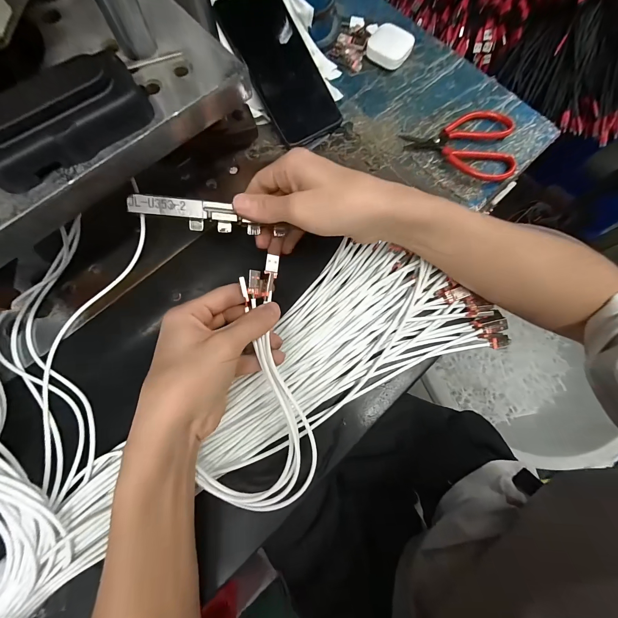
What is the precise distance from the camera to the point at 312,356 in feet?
0.875

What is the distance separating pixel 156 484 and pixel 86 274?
228 mm

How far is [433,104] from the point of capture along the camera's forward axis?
0.361 metres

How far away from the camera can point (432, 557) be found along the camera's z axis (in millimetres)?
345

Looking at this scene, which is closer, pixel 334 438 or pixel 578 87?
pixel 334 438

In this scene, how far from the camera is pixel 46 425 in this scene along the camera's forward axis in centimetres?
25.7

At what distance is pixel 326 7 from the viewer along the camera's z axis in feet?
1.152

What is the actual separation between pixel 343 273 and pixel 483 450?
353mm

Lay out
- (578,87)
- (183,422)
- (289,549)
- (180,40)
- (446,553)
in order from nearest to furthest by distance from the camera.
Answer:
(183,422) → (180,40) → (446,553) → (289,549) → (578,87)

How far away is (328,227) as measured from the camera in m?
0.235

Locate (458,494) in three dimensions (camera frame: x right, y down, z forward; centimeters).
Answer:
(19.5, 24.1, 38.5)

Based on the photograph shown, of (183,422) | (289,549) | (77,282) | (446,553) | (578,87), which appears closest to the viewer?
(183,422)

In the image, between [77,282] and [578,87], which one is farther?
[578,87]

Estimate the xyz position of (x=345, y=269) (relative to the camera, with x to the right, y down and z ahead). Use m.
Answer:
(0.036, -0.038, 0.287)

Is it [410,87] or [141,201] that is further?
[410,87]

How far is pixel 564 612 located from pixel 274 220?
0.356 metres

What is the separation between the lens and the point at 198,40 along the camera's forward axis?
224mm

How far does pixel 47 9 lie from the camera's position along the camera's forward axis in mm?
220

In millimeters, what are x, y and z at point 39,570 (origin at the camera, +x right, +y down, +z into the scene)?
(-189, 183, 207)

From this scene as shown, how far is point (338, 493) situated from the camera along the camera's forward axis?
16.31 inches

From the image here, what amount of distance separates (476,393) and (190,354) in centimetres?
89.5

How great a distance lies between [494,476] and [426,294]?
298 mm

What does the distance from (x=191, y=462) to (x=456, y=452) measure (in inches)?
15.03
